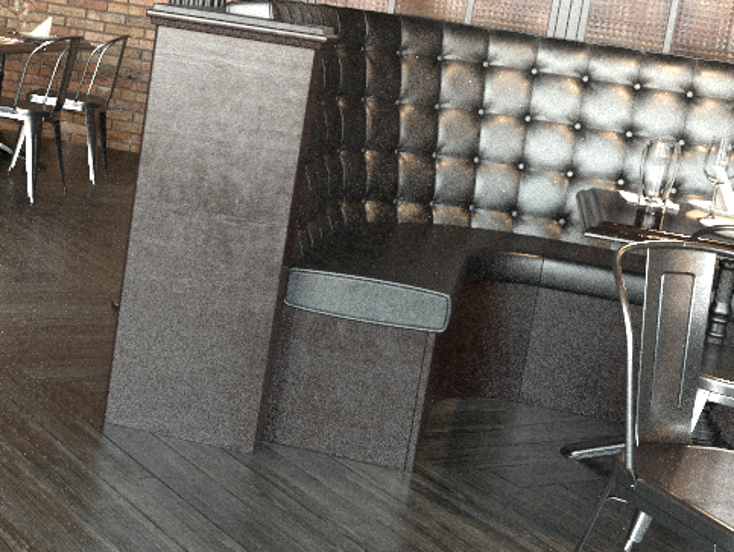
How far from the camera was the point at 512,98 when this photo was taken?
492 centimetres

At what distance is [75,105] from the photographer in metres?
7.46

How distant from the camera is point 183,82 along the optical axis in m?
3.49

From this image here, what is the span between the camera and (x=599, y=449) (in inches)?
162

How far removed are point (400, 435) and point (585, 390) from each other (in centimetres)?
106

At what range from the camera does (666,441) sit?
2.80 meters

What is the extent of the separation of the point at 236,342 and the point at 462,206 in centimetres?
153

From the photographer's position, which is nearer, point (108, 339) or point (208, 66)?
point (208, 66)

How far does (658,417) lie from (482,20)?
292 centimetres

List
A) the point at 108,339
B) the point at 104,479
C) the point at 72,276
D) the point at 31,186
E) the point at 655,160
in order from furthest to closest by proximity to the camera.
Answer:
the point at 31,186 > the point at 72,276 > the point at 108,339 > the point at 655,160 > the point at 104,479

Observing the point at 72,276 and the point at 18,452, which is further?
the point at 72,276

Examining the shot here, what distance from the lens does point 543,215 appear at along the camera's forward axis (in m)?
4.94

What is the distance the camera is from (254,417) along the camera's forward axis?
363 centimetres

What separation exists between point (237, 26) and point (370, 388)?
41.1 inches

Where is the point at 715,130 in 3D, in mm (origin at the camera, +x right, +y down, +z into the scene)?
(1216, -518, 4883)

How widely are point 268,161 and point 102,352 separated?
1.16 metres

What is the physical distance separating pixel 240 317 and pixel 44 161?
4.81 metres

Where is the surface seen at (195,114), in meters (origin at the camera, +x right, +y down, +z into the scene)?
(-0.45, -0.42, 3.50)

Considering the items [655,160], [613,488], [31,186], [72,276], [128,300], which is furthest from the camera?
[31,186]

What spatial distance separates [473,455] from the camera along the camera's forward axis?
3.98 m

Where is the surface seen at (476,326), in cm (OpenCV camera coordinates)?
(35, 16, 451)

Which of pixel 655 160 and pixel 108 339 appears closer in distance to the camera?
pixel 655 160

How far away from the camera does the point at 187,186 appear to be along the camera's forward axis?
139 inches
